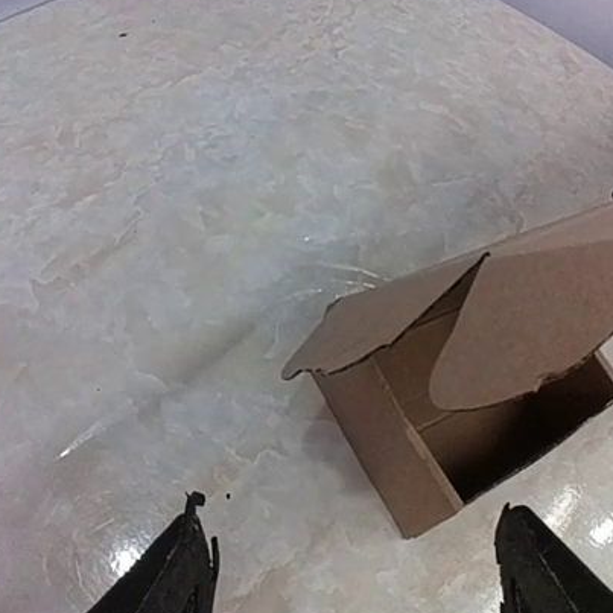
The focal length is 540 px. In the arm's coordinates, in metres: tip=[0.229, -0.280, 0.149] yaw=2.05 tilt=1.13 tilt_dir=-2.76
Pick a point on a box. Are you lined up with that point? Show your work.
Box: pixel (408, 367)
Spot straight below the gripper: (287, 587)
Error right in the image ≈ 0.057 m
Error up in the image ≈ 0.109 m
Image right, in the arm's axes = (cos(yaw), sin(yaw)) = (cos(2.05), sin(2.05)) = (-0.461, 0.887)
Image up, in the arm's axes = (-sin(yaw), cos(yaw)) = (-0.887, -0.461)
Move = error right · image right + error up · image up = 0.057 · (-0.461, 0.887) + 0.109 · (-0.887, -0.461) = (-0.123, 0.000) m
Goal = tip + move = (0.229, -0.280) + (-0.123, 0.000) = (0.106, -0.280) m
Length of the move = √((-0.123)² + 0.000²) = 0.123 m
Lined up (within 0.02 m)? 0.123 ≥ 0.02, so no
